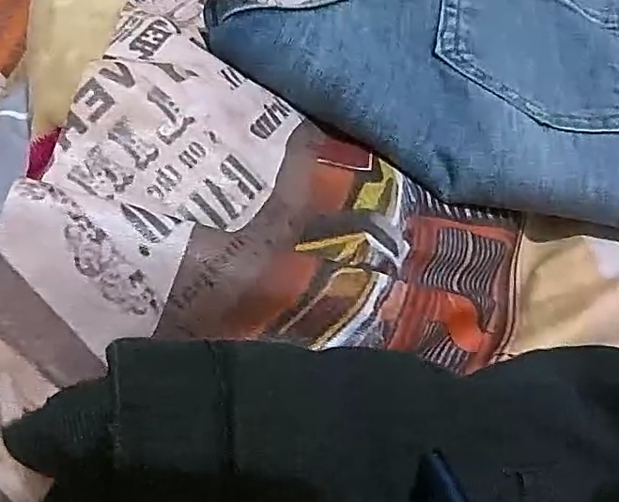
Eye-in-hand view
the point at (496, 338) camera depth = 19.7 cm.
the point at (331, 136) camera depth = 21.2 cm.
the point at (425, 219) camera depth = 21.5 cm.
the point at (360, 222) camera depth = 19.5 cm.
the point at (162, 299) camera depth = 14.0 cm.
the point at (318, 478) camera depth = 9.8 cm.
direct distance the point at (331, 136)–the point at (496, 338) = 9.4 cm.
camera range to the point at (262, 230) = 17.2 cm.
